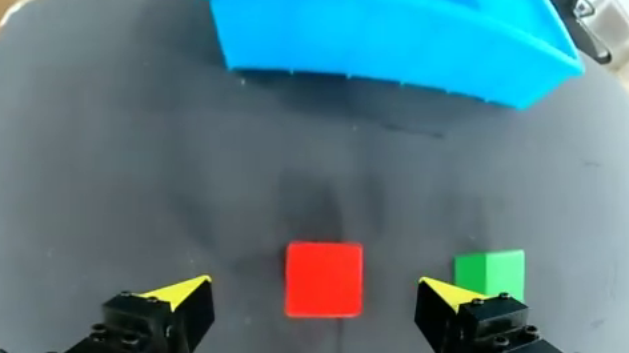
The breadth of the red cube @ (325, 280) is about 3 cm.
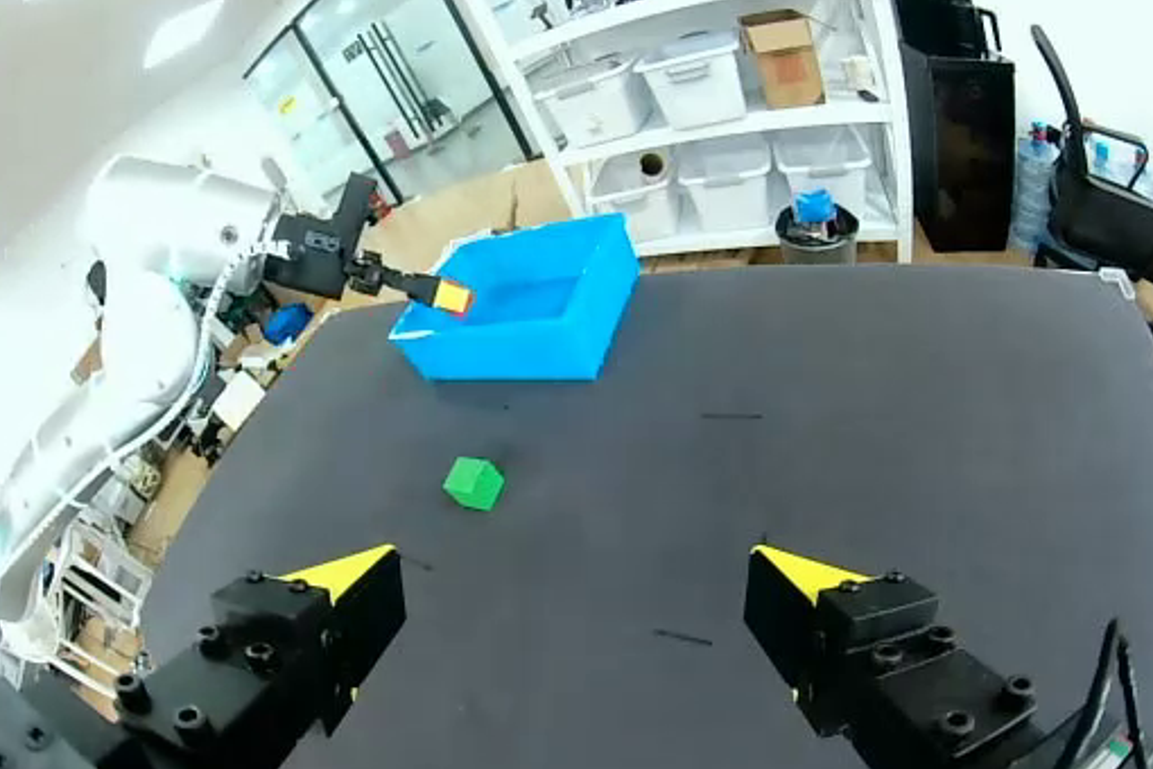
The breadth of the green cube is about 4 cm.
